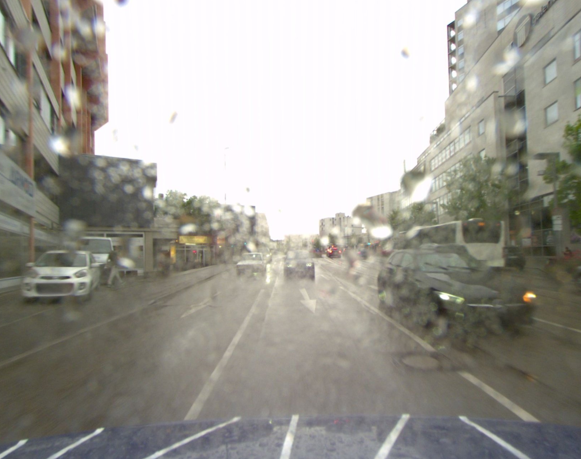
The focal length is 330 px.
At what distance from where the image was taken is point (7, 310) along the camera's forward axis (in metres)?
8.55

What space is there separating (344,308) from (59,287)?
7.78 metres

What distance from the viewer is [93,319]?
795 centimetres

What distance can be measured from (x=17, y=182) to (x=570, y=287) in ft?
65.8

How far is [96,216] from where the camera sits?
21409 millimetres

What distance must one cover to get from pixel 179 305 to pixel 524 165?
122ft

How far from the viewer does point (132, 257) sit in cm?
2253

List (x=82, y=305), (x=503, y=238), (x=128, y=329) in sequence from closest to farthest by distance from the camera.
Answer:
(x=128, y=329) → (x=82, y=305) → (x=503, y=238)

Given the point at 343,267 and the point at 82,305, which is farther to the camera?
the point at 343,267

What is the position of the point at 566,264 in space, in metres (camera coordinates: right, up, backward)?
(12.46, -1.63, -14.33)

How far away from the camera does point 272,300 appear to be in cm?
1026

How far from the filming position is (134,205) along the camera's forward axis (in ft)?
73.7

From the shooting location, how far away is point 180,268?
117ft

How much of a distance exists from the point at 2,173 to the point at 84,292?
4.85 metres

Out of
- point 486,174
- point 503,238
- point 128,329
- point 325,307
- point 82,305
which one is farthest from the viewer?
point 486,174

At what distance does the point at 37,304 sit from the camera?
9.58 metres

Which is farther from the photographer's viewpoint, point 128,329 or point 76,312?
point 76,312

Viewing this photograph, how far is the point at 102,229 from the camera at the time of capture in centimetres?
2169

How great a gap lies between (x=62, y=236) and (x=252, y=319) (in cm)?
1882

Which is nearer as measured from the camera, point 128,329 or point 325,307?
point 128,329

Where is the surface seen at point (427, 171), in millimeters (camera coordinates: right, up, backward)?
(24644, 10058, -58589)

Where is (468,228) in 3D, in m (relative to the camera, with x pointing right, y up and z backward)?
(9.11, 0.02, -16.49)

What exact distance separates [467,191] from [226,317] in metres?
30.6
